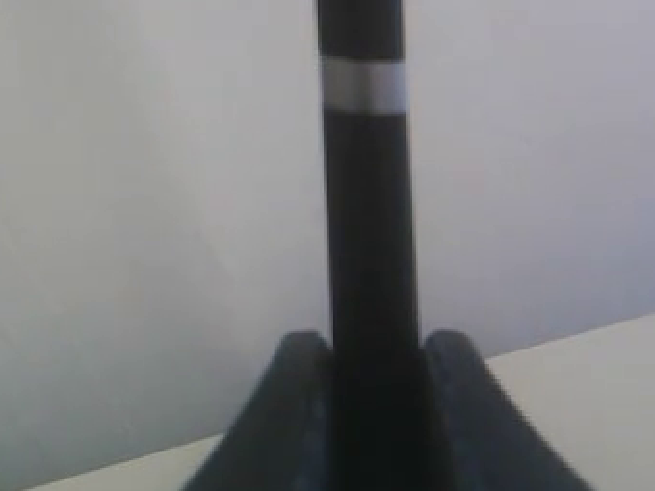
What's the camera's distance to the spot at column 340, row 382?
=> About 10.8 centimeters.
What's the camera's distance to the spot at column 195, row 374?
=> About 77.2 centimeters.
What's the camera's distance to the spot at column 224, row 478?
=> About 8.9 centimeters.
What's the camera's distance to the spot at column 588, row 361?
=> About 58.6 centimeters.
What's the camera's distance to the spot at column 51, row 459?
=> About 83.5 centimeters.
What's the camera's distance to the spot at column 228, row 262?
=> About 71.5 centimeters.
